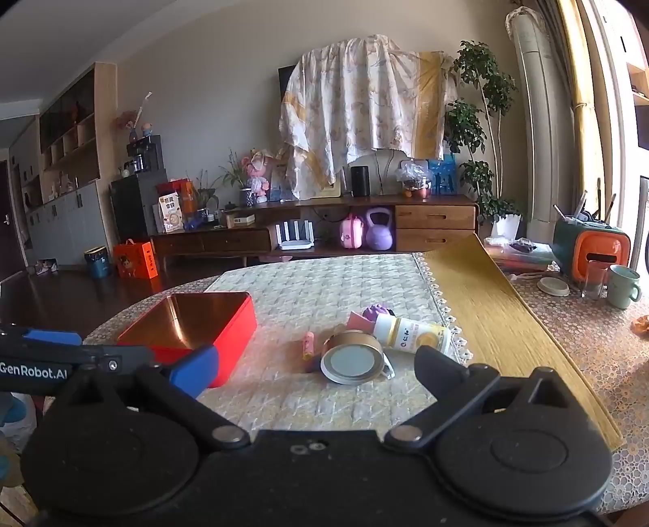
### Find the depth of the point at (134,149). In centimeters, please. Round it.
227

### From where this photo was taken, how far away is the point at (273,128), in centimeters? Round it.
203

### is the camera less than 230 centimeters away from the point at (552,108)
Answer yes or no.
Yes.

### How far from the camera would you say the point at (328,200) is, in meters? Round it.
2.00

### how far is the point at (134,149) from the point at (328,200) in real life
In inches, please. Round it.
76

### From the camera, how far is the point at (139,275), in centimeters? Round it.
231

